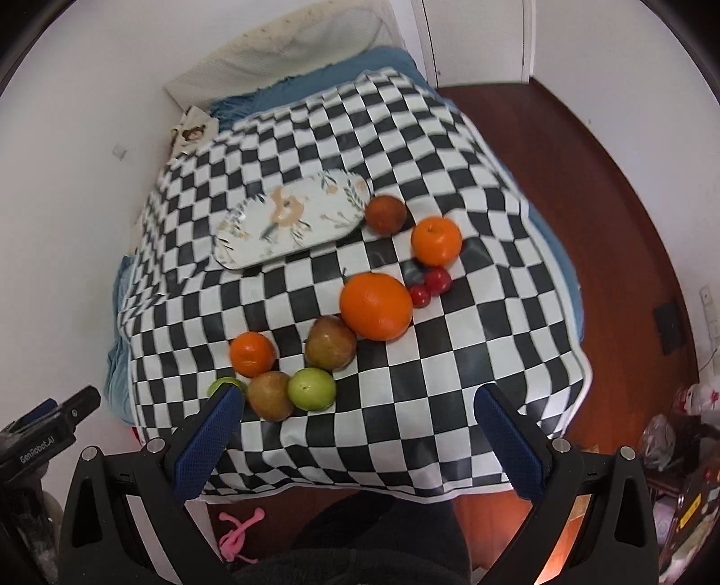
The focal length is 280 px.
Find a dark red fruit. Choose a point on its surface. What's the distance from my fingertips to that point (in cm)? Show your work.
Where the fingertips would meet: at (359, 382), depth ≈ 12.9 cm
Dark red fruit: at (384, 215), depth ≈ 34.1 cm
Ahead = object depth − fingertip depth = 34.1 − 12.9 = 21.2 cm
Right of the fingertips ≈ 3.3 cm
Down from the fingertips ≈ -15.2 cm
Straight-line distance = √(ahead² + right² + down²) = √(21.2² + 3.3² + (-15.2)²) = 26.3 cm
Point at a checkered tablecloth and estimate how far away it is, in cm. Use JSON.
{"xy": [450, 351], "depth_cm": 29.6}
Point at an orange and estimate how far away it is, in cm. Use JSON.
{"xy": [252, 353], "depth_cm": 34.3}
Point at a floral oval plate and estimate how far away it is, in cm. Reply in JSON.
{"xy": [293, 221], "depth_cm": 43.1}
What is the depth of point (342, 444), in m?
0.30
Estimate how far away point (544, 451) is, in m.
0.06
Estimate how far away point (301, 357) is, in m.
0.37
